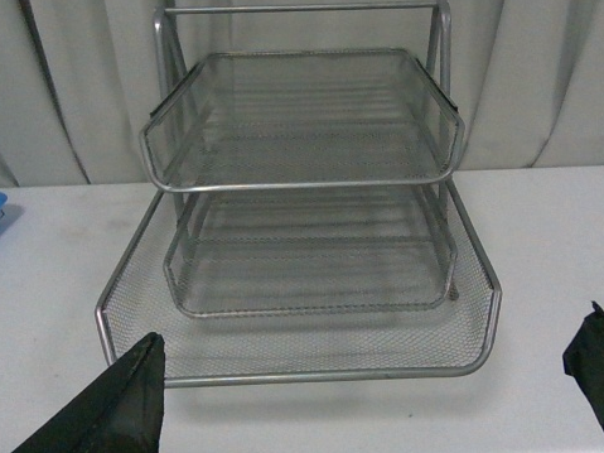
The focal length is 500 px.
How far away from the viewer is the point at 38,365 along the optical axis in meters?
0.45

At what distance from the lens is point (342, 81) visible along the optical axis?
67.5cm

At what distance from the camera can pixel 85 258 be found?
0.60m

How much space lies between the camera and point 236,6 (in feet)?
1.95

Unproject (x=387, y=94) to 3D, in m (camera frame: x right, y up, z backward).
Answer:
(0.118, 0.182, -0.687)

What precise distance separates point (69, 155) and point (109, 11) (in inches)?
8.81

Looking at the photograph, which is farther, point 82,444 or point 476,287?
point 476,287

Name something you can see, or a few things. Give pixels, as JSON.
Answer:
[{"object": "rack", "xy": [302, 203]}]

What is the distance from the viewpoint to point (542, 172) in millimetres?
746

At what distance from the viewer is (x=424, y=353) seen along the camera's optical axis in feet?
1.13

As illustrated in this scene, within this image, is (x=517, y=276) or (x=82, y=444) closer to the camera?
(x=82, y=444)

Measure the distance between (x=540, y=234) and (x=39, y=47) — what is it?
67.2 cm

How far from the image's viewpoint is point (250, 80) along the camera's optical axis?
0.67 metres

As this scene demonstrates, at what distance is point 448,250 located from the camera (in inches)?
17.95

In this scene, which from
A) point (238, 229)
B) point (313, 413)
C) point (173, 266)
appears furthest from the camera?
point (238, 229)

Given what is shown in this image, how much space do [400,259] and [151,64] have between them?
0.39 m

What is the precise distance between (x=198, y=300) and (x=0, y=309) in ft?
0.68

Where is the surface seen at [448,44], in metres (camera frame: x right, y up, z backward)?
(0.163, 0.203, -0.554)
